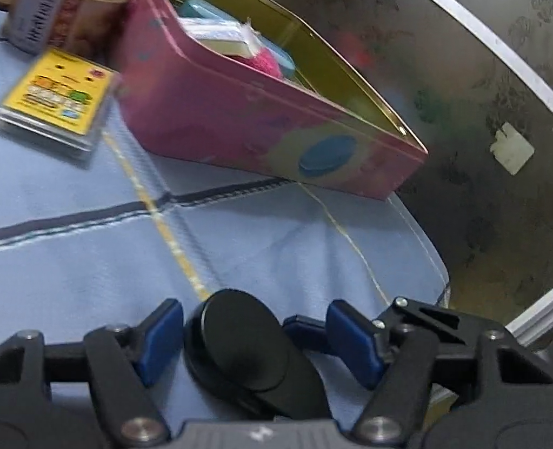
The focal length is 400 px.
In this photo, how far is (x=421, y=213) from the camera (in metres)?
0.590

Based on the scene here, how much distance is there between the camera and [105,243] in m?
0.161

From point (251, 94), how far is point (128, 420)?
0.627 feet

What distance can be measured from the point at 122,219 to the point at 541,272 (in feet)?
1.913

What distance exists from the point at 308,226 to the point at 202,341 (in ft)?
0.510

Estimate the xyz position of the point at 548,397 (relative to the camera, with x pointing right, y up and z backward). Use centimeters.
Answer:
(5.4, -3.4, -6.1)

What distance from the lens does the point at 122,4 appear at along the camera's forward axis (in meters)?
0.231

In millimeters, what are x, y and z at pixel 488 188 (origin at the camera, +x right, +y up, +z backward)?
(311, 51, -531)

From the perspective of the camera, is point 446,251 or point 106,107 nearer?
point 106,107

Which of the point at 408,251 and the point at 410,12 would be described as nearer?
the point at 408,251

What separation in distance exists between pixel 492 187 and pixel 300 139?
1.293ft

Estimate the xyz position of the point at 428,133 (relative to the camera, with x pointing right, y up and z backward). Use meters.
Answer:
(0.227, 0.133, -0.559)

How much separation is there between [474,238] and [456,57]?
0.269m

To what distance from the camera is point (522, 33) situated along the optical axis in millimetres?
447

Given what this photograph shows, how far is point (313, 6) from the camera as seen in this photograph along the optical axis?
592 millimetres

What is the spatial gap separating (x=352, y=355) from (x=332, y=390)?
69 mm

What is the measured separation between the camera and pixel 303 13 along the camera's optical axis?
1.984 feet

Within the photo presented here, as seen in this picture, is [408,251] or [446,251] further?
[446,251]

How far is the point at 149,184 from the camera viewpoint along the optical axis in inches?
8.00

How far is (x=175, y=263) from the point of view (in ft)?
0.594

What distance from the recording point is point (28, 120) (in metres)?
0.160

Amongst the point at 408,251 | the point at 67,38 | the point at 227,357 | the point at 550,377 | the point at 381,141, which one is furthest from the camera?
the point at 408,251

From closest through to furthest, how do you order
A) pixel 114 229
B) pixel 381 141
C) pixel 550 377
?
pixel 550 377, pixel 114 229, pixel 381 141
